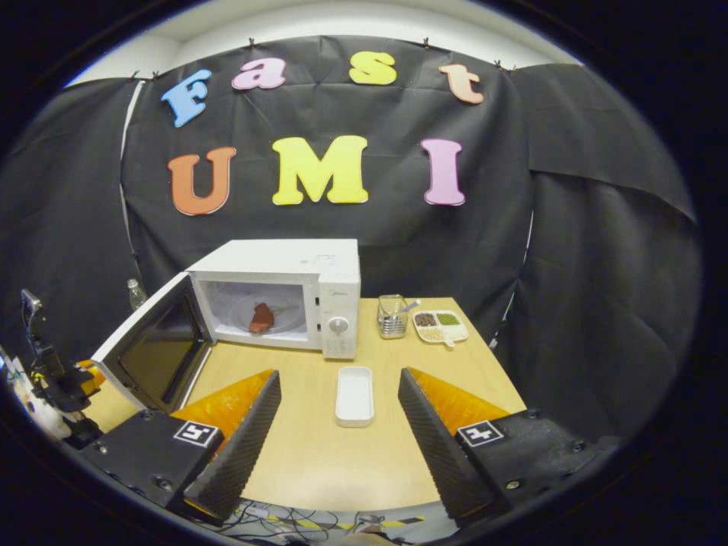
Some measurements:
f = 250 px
Depth comparison between the spot at 468,304 and the spot at 316,369: which is farther? Answer in a sentence. The spot at 468,304 is more distant.
I'm trying to tell which is farther from the camera, the spot at 236,211 or the spot at 491,306. Tell me briefly. Farther: the spot at 491,306
Could you work out the distance between the spot at 507,396 and the spot at 468,304? No need to be exact. Tell me briefly. About 66 cm.
Which is nearer to us in this shot, the spot at 507,396 or the spot at 353,105? Answer in a sentence. The spot at 507,396 is in front.
Tell me the distance from the viewpoint to the spot at 437,127. No need to be exact. Tell me briefly. 77 cm, roughly.
Straight-line distance, the spot at 316,369 to the spot at 236,211? No need to be exact. Tell me briefly. Looks like 74 cm.
